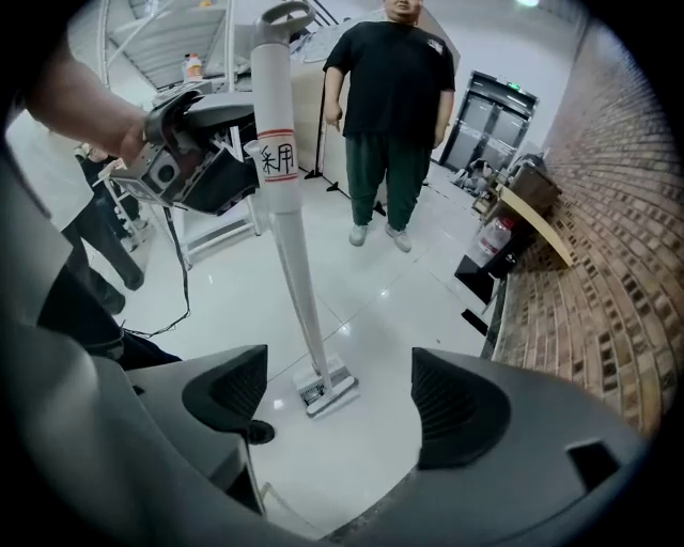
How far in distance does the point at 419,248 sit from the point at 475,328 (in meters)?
0.743

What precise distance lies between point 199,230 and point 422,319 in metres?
1.515

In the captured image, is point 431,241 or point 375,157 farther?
point 431,241

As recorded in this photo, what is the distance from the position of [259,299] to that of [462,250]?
177.7 centimetres

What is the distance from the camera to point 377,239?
1247 millimetres

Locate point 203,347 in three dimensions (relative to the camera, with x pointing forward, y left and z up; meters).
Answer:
(0.637, 0.684, -0.389)

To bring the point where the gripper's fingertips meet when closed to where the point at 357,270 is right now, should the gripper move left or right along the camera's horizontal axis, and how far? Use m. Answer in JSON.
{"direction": "right", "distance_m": 0.135}

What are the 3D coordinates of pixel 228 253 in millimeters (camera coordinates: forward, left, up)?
(1002, 766, 126)

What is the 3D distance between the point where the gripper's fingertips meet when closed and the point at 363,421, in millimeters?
754

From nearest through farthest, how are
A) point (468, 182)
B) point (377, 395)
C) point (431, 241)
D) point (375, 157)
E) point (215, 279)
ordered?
point (377, 395), point (375, 157), point (215, 279), point (431, 241), point (468, 182)

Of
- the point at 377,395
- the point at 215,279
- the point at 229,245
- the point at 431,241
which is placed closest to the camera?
the point at 377,395

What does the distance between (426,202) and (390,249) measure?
4.084 ft

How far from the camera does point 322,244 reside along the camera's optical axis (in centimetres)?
114.4

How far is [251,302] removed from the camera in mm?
822

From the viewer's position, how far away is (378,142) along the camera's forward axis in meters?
0.663

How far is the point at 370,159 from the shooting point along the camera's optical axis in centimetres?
74.2

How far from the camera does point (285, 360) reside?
2.218ft

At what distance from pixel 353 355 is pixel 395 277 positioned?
0.576 meters

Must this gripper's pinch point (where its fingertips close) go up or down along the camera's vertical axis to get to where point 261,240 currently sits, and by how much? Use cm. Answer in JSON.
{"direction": "up", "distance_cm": 27.8}

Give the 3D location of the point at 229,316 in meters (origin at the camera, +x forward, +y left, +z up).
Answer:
(0.757, 0.582, -0.242)

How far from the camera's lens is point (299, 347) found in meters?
0.721

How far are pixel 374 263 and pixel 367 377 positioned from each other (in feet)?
2.318

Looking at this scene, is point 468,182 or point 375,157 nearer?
point 375,157

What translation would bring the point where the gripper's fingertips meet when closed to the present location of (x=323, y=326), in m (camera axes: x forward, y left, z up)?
(0.689, 0.066, -0.225)

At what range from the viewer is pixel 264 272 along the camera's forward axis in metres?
0.948

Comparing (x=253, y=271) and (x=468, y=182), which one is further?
(x=468, y=182)

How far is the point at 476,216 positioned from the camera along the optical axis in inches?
77.26
